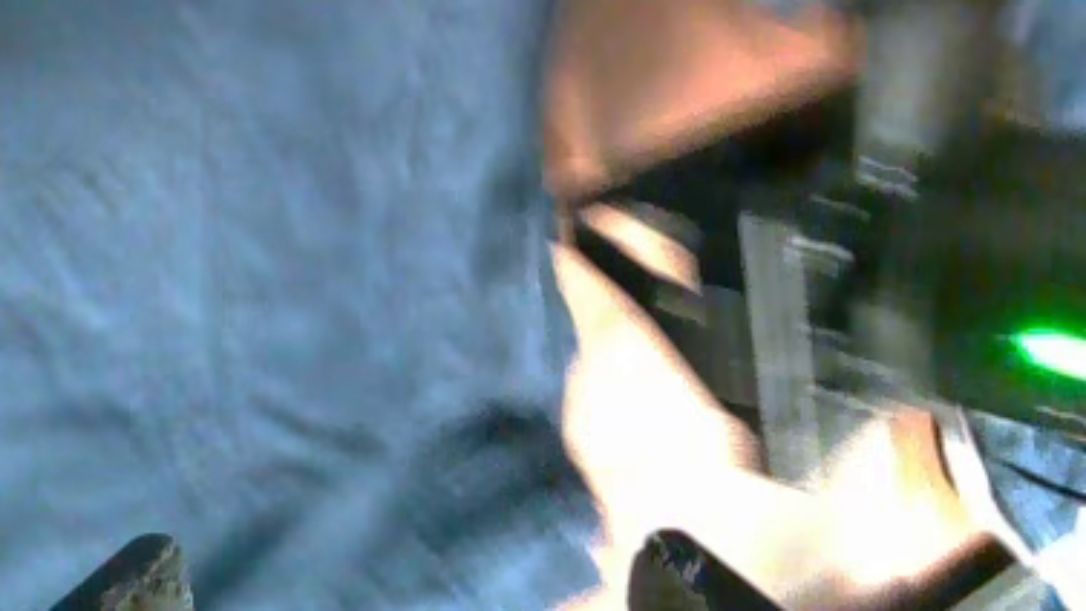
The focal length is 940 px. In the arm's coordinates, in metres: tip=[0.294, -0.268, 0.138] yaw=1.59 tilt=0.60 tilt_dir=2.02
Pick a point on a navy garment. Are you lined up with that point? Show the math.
Navy garment: at (18, 220)
Going straight down, the gripper lands at: (74, 279)
Gap right in the image ≈ -0.011 m
Gap up in the image ≈ 0.014 m
Image right, in the arm's axes = (cos(yaw), sin(yaw)) = (cos(1.59), sin(1.59)) = (-0.019, 1.000)
Image up, in the arm's axes = (-sin(yaw), cos(yaw)) = (-1.000, -0.019)
Move = gap right * image right + gap up * image up = -0.011 * (-0.019, 1.000) + 0.014 * (-1.000, -0.019) = (-0.014, -0.011) m
New position = tip + move = (0.294, -0.268) + (-0.014, -0.011) = (0.280, -0.279) m
Distance to move = sqrt((-0.014)^2 + (-0.011)^2) = 0.018 m
Lined up (within 0.02 m)? 0.018 < 0.02, so yes
